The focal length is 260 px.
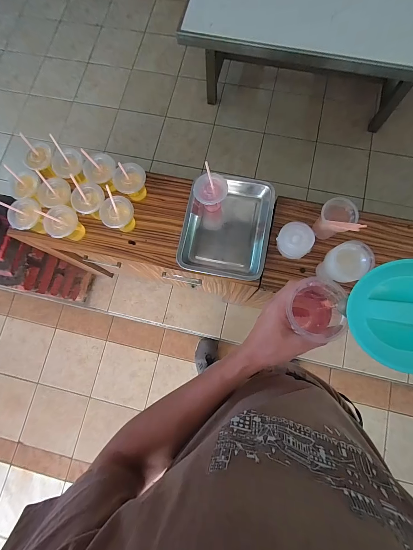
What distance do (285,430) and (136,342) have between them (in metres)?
1.221

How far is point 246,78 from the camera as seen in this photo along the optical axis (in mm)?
1558

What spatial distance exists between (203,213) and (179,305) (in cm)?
63.6

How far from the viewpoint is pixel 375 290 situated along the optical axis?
0.987 ft

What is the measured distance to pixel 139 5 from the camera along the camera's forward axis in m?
1.758

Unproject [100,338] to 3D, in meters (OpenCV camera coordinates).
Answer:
(-0.569, 0.338, 1.410)

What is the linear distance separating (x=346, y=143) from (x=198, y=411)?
5.217 ft

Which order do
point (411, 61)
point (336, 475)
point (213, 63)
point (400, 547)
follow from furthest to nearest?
point (213, 63) > point (411, 61) > point (336, 475) > point (400, 547)

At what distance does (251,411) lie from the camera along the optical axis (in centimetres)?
32.5

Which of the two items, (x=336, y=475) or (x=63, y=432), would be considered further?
(x=63, y=432)

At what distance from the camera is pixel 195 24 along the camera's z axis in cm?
113.7

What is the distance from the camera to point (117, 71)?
1648 mm

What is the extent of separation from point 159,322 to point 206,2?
4.638 feet

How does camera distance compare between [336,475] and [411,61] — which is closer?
[336,475]

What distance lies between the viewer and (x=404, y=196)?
140.1 cm

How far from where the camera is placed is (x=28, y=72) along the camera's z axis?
62.78 inches

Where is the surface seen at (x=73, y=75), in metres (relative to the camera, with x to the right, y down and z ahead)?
(-0.810, -1.214, 1.603)

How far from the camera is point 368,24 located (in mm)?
1114

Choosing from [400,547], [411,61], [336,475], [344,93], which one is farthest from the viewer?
[344,93]

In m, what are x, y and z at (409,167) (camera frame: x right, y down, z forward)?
(1.064, -0.566, 1.383)

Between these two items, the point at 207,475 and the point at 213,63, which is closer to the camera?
the point at 207,475

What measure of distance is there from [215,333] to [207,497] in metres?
1.115

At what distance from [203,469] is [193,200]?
0.672 metres
